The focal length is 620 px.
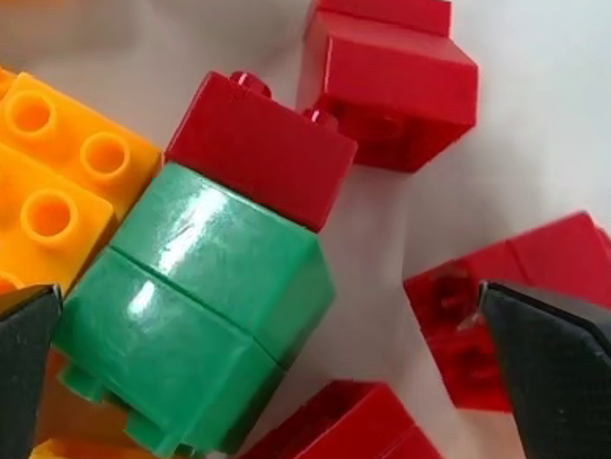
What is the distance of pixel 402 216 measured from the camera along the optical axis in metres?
0.133

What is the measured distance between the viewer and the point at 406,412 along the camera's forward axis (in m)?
0.107

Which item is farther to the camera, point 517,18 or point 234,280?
point 517,18

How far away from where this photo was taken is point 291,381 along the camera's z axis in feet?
0.401

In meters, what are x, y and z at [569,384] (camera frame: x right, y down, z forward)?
(0.033, 0.020, 0.081)

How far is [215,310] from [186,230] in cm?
1.4

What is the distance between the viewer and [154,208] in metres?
0.098

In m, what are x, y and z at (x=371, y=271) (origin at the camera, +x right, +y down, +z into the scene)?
(0.013, 0.009, 0.129)

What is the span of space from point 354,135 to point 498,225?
0.039m

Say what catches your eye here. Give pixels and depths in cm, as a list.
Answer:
- red brick (263, 148): 10.4 cm

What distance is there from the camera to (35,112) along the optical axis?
0.104m

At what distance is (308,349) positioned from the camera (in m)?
0.124

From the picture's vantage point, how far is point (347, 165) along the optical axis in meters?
0.106

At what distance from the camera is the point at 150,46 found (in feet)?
0.422

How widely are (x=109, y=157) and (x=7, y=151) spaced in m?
0.017

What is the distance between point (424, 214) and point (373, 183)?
1.3cm

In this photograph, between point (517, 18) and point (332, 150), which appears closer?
point (332, 150)
